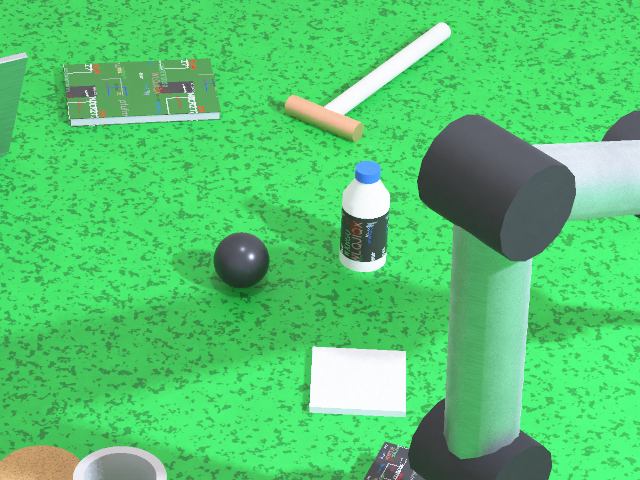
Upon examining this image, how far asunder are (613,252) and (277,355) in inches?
18.38

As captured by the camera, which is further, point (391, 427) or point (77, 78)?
point (77, 78)

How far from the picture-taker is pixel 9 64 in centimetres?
271.0

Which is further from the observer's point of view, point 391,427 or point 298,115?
point 298,115

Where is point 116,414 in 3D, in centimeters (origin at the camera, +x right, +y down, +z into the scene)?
(-22.5, 19.3, 247.9)

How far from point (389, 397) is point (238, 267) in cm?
25.8

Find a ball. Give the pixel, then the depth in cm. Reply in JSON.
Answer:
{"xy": [241, 260], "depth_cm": 263.1}

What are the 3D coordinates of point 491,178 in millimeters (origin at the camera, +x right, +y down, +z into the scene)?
(151, -54, 1977)

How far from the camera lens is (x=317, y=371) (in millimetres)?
2540

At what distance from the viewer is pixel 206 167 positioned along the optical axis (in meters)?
2.88

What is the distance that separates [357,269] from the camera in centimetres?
271.0

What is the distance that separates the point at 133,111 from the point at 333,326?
1.655 feet

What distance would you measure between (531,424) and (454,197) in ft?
1.83

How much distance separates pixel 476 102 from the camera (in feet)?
9.95

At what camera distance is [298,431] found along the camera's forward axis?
8.096 feet

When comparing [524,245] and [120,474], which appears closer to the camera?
[524,245]

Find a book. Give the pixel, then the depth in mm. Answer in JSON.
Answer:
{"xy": [141, 92], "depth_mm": 2997}

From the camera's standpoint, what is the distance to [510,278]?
205.1 centimetres

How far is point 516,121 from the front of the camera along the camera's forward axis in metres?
3.00
